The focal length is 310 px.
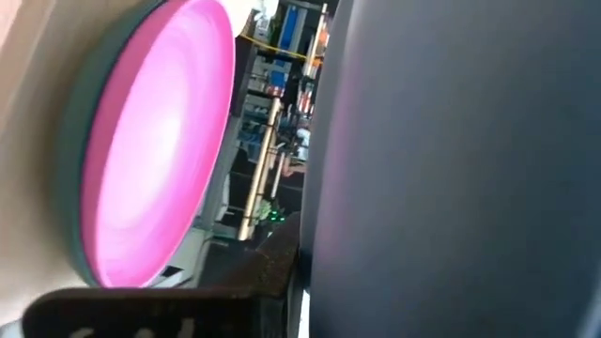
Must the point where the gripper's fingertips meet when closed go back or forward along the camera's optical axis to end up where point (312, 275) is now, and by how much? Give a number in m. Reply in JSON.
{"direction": "back", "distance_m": 0.038}

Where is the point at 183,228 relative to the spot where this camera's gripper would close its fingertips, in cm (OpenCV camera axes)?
(-11.4, 3.3, 16.1)

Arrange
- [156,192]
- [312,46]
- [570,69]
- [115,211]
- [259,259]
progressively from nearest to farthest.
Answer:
[570,69], [259,259], [115,211], [156,192], [312,46]

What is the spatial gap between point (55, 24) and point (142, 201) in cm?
14.6

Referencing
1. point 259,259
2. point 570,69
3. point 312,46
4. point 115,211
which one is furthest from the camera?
point 312,46

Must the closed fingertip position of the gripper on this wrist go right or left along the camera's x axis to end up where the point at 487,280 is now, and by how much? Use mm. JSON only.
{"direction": "right", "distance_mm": 22}

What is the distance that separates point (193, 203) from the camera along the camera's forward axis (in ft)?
0.928

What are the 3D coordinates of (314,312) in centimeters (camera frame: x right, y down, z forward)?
(0.3, 3.3, 7.1)

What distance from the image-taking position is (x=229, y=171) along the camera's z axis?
2.833 metres

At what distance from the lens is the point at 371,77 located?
0.061 metres

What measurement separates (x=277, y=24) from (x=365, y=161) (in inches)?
152.63

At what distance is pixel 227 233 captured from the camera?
272.9 centimetres

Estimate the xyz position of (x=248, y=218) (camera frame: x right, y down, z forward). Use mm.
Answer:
(-464, 428, 2733)

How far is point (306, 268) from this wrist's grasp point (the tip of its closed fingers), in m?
0.033

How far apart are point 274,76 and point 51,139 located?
3207 millimetres

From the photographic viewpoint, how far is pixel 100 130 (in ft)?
0.426

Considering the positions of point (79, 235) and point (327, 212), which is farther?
point (79, 235)

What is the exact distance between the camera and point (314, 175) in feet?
0.239

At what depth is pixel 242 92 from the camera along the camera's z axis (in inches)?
98.70

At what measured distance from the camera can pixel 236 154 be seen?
9.316 feet

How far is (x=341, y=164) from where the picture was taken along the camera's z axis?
2.55 inches

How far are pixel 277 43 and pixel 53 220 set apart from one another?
3662 millimetres

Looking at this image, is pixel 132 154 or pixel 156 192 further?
pixel 156 192

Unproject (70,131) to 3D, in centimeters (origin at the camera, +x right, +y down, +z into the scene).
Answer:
(-10.6, -1.8, 13.9)

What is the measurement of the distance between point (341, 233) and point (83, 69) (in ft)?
0.514

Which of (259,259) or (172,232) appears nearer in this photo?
(259,259)

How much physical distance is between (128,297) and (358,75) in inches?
2.14
